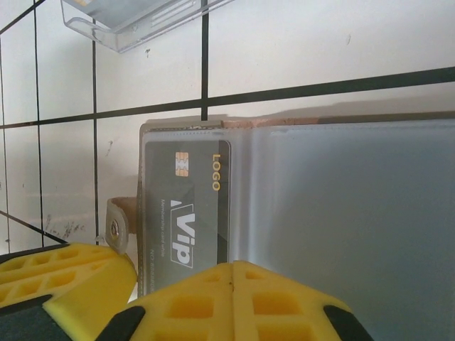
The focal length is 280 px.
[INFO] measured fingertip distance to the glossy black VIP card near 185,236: 42mm
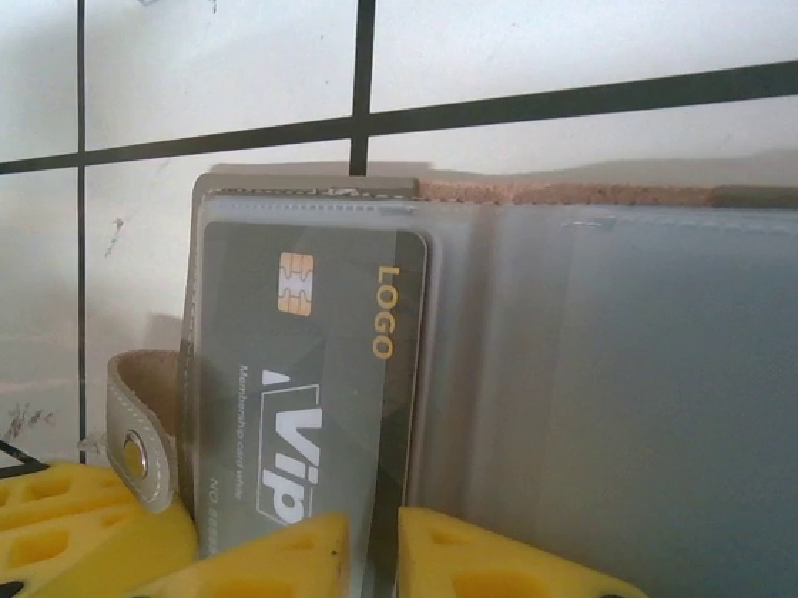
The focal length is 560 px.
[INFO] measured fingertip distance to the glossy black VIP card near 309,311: 41mm
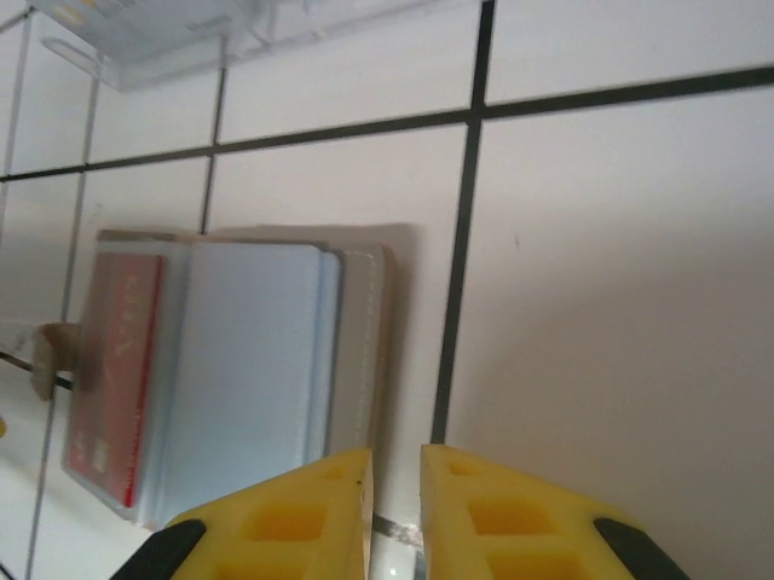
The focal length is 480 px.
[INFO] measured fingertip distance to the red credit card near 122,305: 132mm
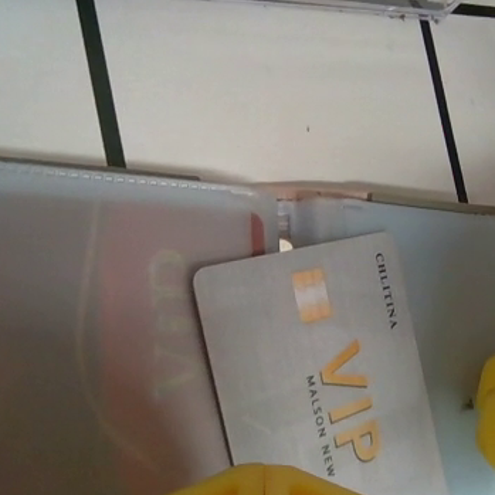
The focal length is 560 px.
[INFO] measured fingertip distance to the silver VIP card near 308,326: 39mm
